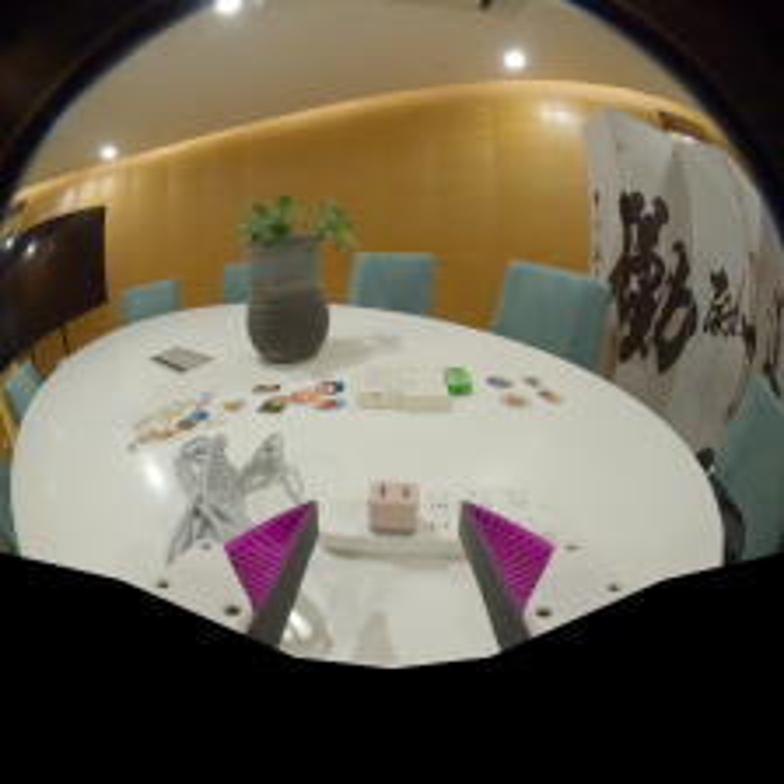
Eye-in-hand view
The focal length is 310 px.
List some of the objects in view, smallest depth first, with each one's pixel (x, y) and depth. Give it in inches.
pink charger plug: [393, 505], 9.1 in
gray cable: [215, 488], 10.2 in
white power strip: [344, 519], 10.3 in
white box: [425, 390], 19.8 in
gray plant vase: [288, 306], 23.6 in
gray notebook: [180, 358], 28.5 in
teal chair: [547, 309], 41.2 in
teal chair: [155, 299], 56.8 in
teal chair: [397, 281], 58.4 in
teal chair: [236, 278], 64.4 in

